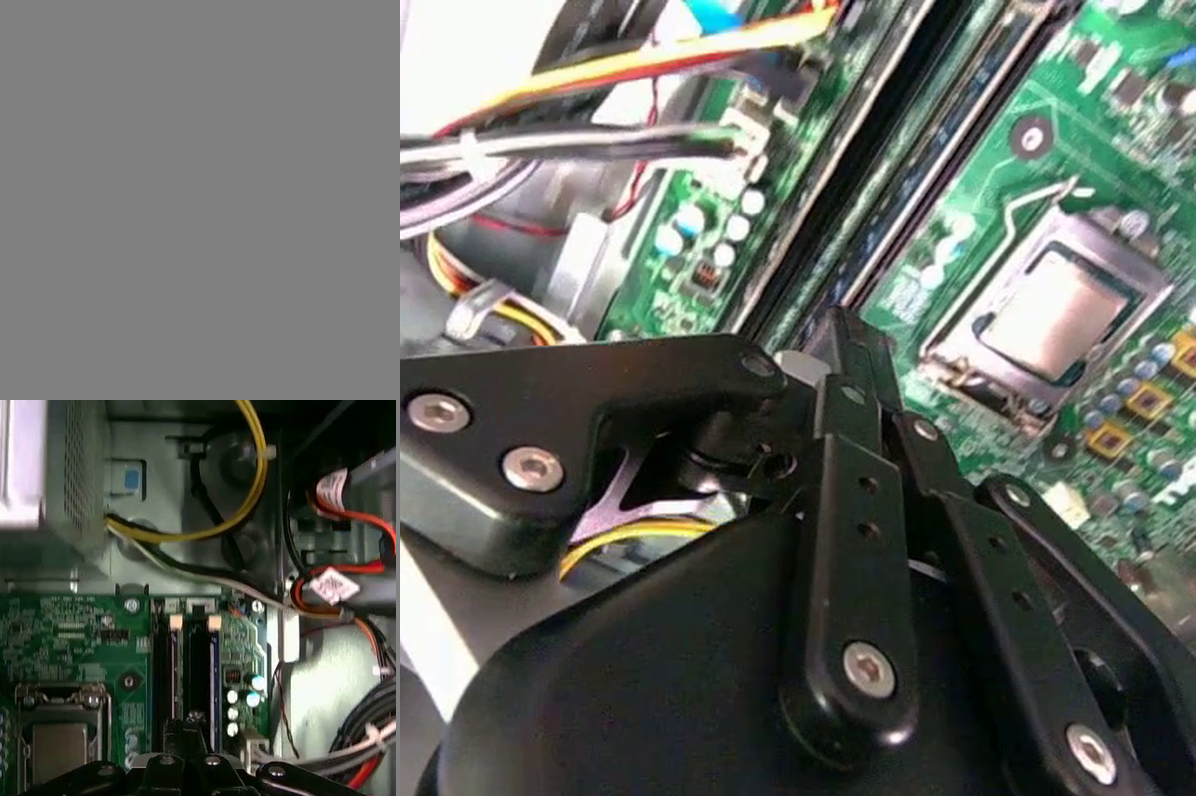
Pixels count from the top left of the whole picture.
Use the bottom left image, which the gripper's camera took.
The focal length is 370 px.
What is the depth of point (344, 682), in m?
0.234
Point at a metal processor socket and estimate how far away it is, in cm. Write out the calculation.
Pixel: (60, 730)
Opposite edges: (17, 738), (111, 736)
Size in pixels = sqrt((111 - 17)^2 + (738 - 736)^2) = 94 px
Actual size: about 5.1 cm
Depth = focal length * actual size / size in pixels = 370 * 5.1 / 94 = 20.1 cm
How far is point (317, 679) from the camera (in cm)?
23.2
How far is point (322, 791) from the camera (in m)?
0.091
